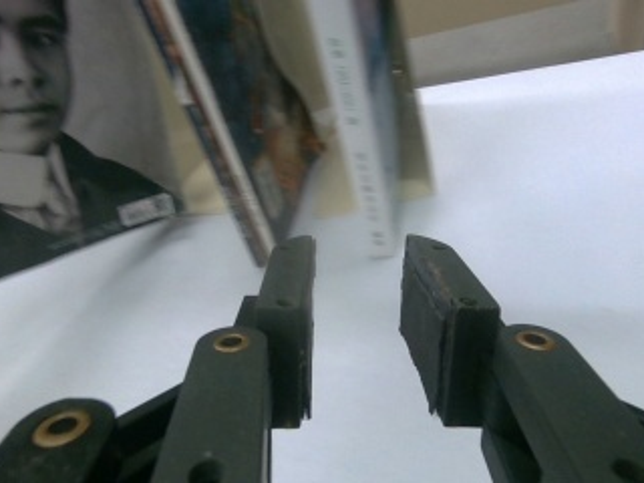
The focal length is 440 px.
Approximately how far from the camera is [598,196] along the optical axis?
0.241m

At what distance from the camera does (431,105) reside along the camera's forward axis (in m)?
0.376

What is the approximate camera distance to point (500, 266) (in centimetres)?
22.7

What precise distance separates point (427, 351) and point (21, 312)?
36.8 cm

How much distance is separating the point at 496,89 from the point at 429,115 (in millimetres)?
59

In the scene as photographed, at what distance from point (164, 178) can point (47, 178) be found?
83 millimetres

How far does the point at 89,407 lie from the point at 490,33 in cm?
240.9

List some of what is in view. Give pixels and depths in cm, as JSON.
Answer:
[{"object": "books", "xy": [357, 121], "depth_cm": 20.4}]

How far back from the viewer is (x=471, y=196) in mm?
274

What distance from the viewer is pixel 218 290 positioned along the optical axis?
286 millimetres

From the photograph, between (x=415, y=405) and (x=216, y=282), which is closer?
(x=415, y=405)

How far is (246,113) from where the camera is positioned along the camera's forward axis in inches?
9.92

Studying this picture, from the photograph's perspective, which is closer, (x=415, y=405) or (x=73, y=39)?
(x=415, y=405)

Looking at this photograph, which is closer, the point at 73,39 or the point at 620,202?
the point at 620,202

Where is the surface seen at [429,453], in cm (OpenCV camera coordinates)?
(4.2, 8.3, 17.1)

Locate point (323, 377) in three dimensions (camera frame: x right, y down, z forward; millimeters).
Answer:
(1, 66, 212)

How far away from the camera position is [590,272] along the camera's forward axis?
0.208m

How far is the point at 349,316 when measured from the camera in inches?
9.24
